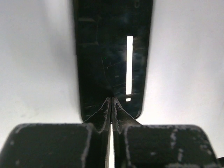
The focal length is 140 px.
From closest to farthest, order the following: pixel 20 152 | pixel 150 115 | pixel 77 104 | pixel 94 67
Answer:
pixel 20 152 → pixel 94 67 → pixel 77 104 → pixel 150 115

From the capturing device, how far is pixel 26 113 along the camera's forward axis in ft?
0.487

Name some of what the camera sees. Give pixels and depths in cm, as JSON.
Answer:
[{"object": "phone case", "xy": [101, 52], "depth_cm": 12.8}]

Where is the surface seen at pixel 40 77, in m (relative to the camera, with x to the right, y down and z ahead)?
(-0.073, -0.007, 0.137)

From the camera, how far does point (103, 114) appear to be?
9.7 cm

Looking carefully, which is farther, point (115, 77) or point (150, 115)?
point (150, 115)

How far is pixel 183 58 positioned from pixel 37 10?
16.4 centimetres

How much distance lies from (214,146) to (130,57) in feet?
0.813

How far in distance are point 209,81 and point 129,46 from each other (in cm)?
13.6

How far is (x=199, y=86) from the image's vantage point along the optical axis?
0.615ft

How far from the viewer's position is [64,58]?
0.136 meters

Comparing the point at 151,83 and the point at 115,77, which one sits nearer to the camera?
the point at 115,77

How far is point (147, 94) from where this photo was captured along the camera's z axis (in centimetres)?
17.1

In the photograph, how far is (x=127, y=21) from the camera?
12.5 cm

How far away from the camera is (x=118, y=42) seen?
12.9 centimetres

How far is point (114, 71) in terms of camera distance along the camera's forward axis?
137mm

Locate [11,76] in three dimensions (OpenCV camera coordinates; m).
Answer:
(-0.098, -0.008, 0.131)
